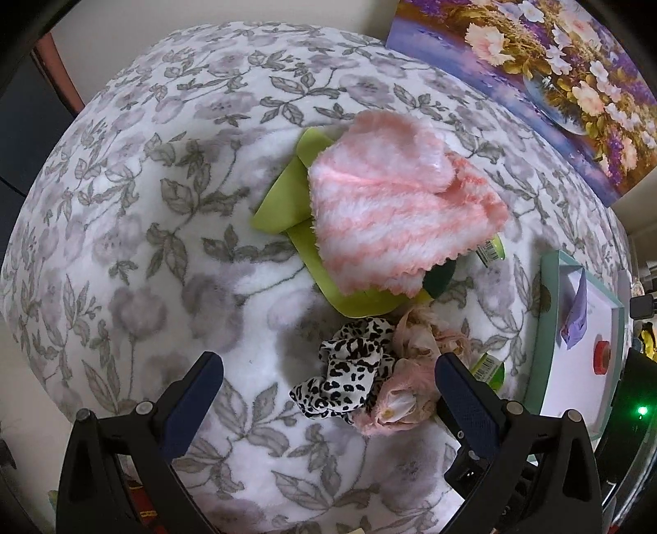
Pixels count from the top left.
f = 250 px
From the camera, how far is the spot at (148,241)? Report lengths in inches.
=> Roughly 7.1 inches from the viewpoint.
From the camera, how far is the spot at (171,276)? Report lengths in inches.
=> Roughly 6.9 inches from the viewpoint.
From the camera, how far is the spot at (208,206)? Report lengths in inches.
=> Roughly 7.5 inches from the viewpoint.
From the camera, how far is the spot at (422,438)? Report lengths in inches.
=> Roughly 6.7 inches from the viewpoint.
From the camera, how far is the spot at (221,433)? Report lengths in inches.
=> Roughly 6.2 inches from the viewpoint.
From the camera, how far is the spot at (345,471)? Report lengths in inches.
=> Roughly 6.3 inches from the viewpoint.
